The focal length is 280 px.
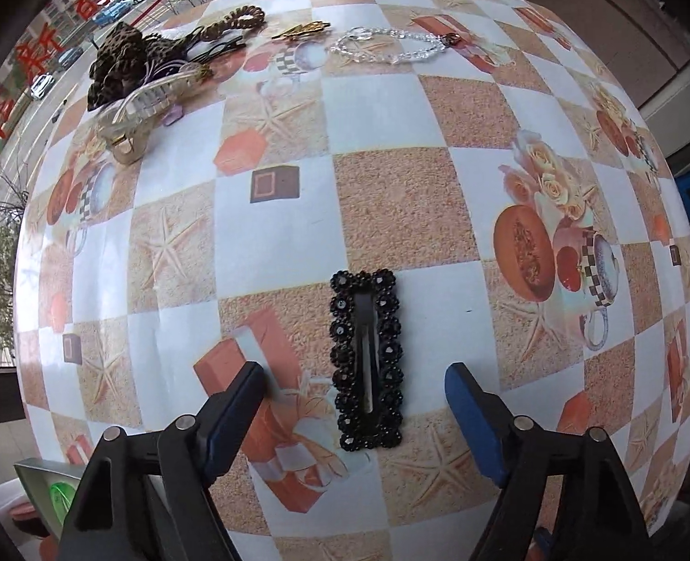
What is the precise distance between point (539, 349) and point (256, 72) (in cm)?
24.9

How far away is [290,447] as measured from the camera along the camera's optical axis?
11.3 centimetres

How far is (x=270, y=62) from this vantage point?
154mm

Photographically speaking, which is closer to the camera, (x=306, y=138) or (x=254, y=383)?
(x=254, y=383)

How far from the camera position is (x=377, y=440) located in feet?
0.362

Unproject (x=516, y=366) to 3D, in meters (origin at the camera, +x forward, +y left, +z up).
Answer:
(0.117, -0.086, -0.043)

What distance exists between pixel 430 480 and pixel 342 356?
0.080 metres

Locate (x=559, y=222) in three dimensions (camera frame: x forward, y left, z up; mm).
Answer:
(130, -128, 36)

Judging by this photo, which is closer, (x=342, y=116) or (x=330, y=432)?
(x=330, y=432)

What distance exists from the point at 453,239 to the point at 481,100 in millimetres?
111

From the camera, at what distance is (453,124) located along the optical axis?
0.463 feet

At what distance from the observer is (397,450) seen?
112 millimetres

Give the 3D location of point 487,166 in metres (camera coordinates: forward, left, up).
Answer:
(0.136, -0.081, 0.066)

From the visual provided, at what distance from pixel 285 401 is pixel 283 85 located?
0.184m

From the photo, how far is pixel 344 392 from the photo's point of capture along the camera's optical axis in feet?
0.366

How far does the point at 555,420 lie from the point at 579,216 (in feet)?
0.415

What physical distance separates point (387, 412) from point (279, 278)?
0.253 feet

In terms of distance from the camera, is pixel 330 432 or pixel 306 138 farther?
pixel 306 138

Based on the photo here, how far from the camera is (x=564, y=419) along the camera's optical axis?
11.0 cm

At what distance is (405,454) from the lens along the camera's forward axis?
0.112 meters

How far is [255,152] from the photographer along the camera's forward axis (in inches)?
5.46
